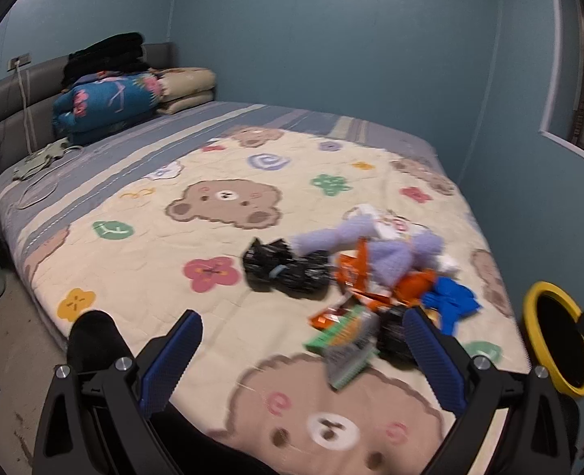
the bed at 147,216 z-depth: 42 cm
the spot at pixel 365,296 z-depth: 28 cm
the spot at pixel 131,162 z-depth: 73 cm
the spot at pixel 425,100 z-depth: 134 cm
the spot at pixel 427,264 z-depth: 35 cm
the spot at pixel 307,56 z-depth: 144 cm
